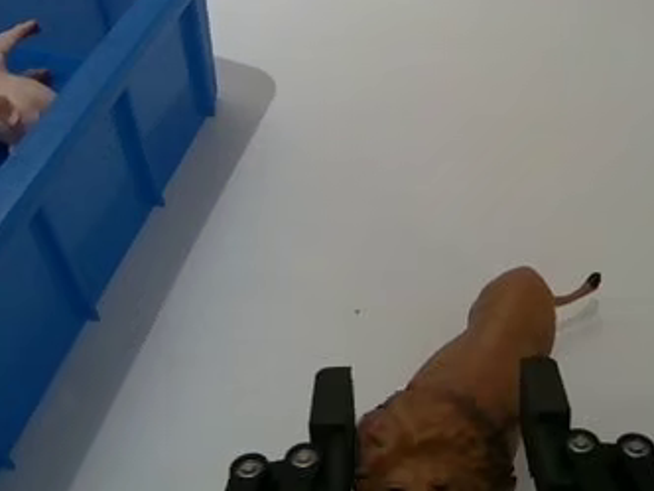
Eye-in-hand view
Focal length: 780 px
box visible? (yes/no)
yes
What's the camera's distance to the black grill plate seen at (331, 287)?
not in the image
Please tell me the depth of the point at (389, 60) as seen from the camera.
about 32 centimetres
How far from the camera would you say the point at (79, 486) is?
about 21 centimetres
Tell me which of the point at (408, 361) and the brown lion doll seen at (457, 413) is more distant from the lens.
the point at (408, 361)
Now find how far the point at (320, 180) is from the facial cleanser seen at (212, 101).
not in view
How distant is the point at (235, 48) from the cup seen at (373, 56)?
no cup in this image
